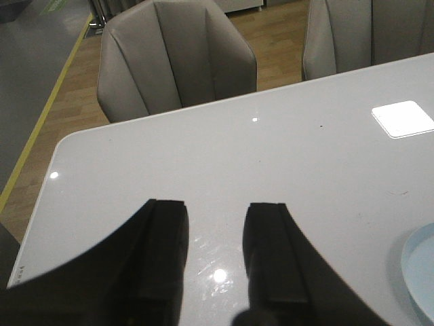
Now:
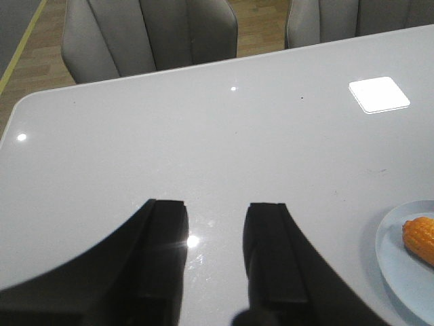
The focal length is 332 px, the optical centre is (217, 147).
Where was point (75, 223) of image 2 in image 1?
hidden
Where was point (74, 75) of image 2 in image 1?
[108, 115]
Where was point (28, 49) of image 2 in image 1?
[62, 92]
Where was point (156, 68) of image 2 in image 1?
[181, 105]
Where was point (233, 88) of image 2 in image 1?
[254, 119]
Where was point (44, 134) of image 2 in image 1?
[83, 170]
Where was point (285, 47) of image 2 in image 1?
[303, 79]
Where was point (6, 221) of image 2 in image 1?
[51, 251]
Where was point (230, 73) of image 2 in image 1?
[251, 106]
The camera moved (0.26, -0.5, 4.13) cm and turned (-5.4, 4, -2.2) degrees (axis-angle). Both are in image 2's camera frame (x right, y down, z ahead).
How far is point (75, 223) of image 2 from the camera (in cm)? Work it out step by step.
Same point in image 1: hidden, so can't triangulate
Depth ≈ 53.5 cm
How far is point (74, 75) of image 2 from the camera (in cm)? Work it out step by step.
Same point in image 1: (108, 115)
Lens distortion: small
With the camera's turn undone = (108, 115) rotated by (5.4, -4, 2.2) degrees = (82, 77)
Shift in x = 82 - 74 = 8 px, too small to triangulate
Depth ≈ 92.0 cm
